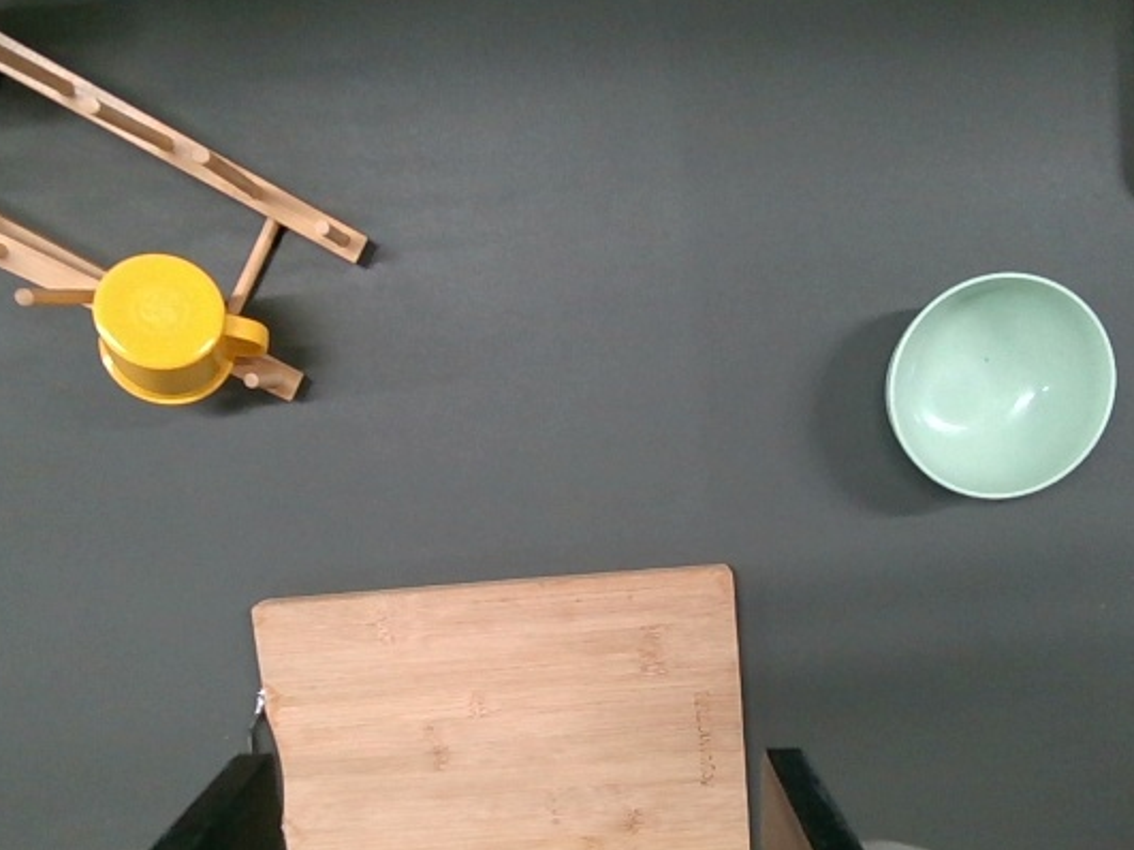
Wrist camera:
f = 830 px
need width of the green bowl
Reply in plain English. Around 0.132 meters across.
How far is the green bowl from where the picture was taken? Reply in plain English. It's 0.534 meters away.
